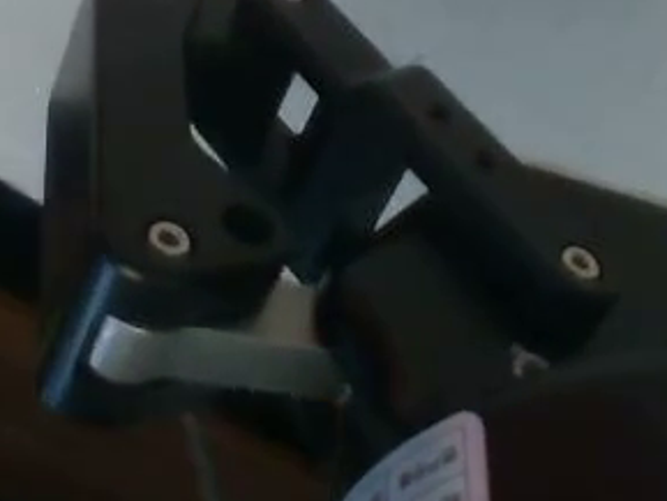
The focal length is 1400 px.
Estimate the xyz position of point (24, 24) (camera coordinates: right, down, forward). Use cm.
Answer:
(-11.0, -8.0, 49.9)

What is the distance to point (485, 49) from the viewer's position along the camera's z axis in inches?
18.01

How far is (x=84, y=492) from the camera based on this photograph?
123.8cm

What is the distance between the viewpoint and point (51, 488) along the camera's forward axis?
1.24 m

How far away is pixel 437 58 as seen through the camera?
46.8cm

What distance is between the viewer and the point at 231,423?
3.300 feet

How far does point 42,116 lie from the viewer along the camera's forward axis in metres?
0.56

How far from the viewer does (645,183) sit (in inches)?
20.25

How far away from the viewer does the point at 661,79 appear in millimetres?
454

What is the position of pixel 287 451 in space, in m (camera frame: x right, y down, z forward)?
(-0.034, 0.147, 1.043)

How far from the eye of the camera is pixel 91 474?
1.18 m

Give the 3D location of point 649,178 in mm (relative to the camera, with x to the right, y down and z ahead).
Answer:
(116, -26, 512)
